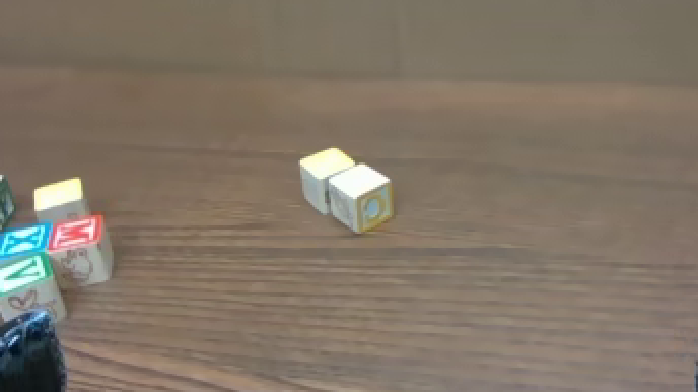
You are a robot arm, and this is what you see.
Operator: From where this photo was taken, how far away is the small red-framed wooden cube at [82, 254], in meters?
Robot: Looks like 0.391 meters.
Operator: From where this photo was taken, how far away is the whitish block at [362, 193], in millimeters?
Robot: It's 417 millimeters away.
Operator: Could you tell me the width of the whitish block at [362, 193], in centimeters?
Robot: It measures about 4.4 centimeters.
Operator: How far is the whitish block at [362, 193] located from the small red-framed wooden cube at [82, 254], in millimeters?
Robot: It comes to 172 millimeters.
